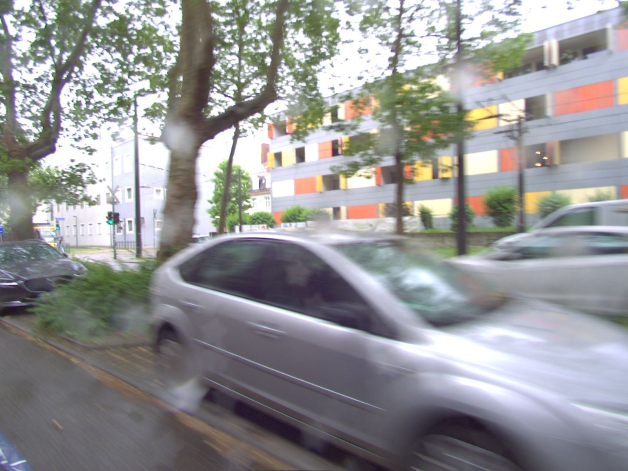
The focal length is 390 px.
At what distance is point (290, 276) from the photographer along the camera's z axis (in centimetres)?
270

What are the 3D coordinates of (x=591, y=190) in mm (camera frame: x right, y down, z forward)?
(15145, -2418, 22102)

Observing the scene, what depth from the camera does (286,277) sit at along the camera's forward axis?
9.33 ft

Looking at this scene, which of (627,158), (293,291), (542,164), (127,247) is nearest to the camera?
(293,291)

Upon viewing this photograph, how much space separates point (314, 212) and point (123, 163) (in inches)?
1118

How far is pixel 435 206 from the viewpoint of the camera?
27502 millimetres

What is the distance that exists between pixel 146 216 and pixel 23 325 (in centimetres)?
4042

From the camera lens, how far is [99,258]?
156 ft

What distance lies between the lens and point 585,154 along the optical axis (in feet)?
77.6

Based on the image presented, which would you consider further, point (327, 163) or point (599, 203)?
point (327, 163)

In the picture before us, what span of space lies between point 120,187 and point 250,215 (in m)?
21.0

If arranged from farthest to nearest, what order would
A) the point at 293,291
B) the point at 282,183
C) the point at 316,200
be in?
the point at 282,183
the point at 316,200
the point at 293,291

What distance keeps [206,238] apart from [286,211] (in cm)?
2006

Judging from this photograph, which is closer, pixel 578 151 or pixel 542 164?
pixel 578 151

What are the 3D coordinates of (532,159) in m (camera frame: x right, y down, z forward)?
(13.70, -4.64, 25.19)

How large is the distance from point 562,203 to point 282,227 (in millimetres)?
22073

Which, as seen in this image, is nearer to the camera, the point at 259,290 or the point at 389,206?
the point at 259,290

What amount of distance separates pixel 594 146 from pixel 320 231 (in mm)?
16503

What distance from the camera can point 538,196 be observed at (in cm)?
2366

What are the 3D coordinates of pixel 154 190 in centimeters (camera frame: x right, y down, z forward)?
(-1932, -527, 4671)

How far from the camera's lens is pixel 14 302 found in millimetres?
7276

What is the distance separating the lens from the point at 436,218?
2751 centimetres

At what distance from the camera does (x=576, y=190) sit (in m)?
22.5
